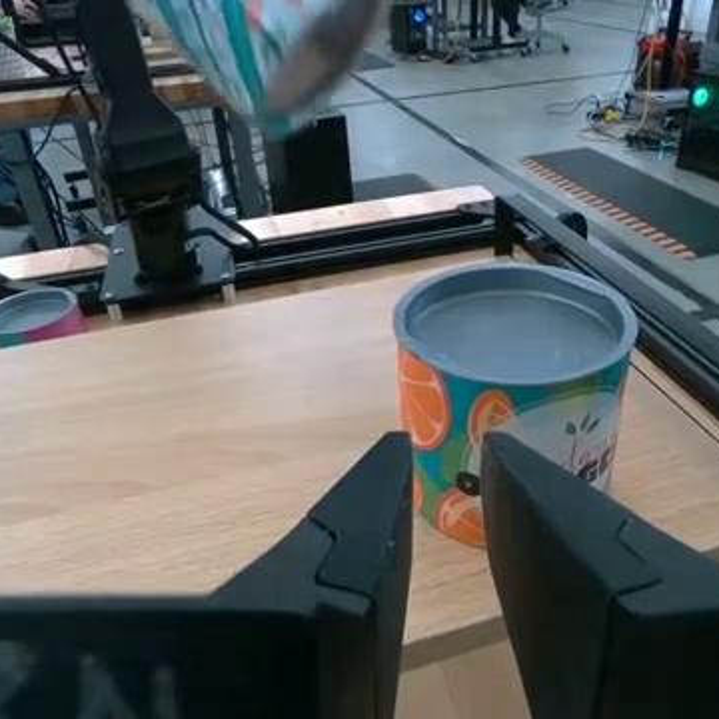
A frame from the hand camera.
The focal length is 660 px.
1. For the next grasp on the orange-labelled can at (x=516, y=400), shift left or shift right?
Hmm, right.
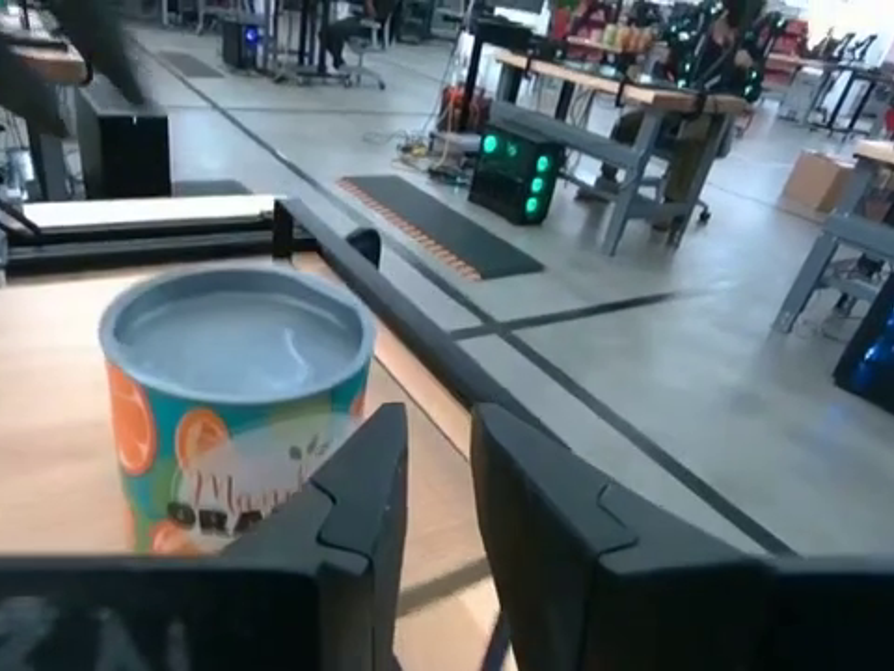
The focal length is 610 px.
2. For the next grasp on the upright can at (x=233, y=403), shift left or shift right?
Hmm, left.
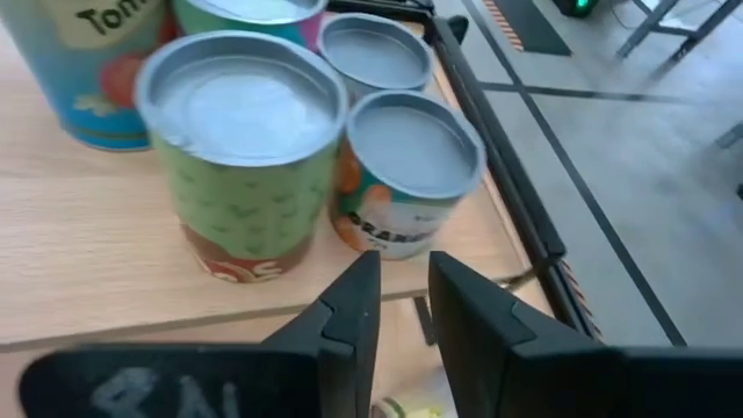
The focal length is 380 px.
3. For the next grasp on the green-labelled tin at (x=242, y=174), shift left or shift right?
Hmm, left.
